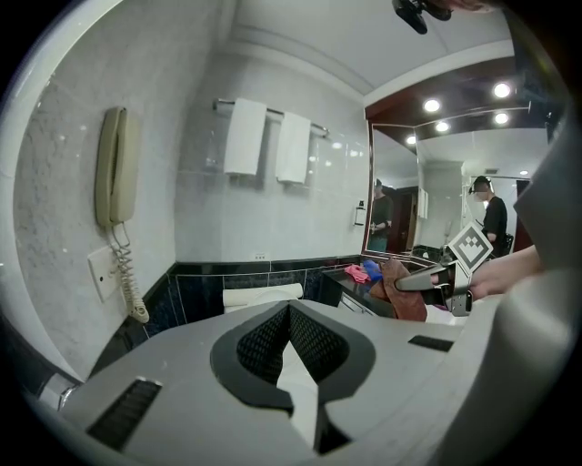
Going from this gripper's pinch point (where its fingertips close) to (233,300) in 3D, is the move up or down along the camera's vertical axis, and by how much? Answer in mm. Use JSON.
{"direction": "down", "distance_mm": 279}

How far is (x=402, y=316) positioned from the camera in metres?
0.191

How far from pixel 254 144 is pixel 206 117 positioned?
29.1 centimetres

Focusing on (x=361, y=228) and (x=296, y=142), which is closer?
(x=296, y=142)

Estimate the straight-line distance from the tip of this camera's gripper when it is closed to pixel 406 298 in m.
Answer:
0.247

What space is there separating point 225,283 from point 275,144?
736 mm

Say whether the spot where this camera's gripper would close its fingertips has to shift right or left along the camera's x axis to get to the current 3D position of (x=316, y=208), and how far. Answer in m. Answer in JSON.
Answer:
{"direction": "right", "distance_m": 0.147}

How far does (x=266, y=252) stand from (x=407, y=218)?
1028 millimetres

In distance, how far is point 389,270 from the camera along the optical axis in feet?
0.784

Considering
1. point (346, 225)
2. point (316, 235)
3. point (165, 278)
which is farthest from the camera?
point (346, 225)

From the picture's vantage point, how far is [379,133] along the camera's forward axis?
2.758 feet

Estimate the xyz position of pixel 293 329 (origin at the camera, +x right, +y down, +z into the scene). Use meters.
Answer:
(0.004, 0.078, 0.094)

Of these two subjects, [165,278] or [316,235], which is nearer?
[165,278]

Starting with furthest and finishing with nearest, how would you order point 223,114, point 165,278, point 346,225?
point 346,225 > point 223,114 > point 165,278

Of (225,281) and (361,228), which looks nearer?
(225,281)

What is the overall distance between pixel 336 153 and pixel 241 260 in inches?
32.43

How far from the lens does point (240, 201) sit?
59.8 cm

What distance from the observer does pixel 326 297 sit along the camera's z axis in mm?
795

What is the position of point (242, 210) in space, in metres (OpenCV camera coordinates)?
(-0.211, -0.092, 0.608)

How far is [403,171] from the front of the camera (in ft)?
2.672

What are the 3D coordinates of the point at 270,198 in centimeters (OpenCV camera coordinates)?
(-8.7, -15.5, 65.0)

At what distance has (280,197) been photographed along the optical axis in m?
0.669

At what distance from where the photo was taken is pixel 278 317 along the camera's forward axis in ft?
0.301

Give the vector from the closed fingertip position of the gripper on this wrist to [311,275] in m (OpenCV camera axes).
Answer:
(0.133, 0.220, 0.706)

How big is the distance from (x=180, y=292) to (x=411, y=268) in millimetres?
1451

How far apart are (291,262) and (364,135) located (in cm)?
106.3

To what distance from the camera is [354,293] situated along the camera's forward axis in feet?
2.005
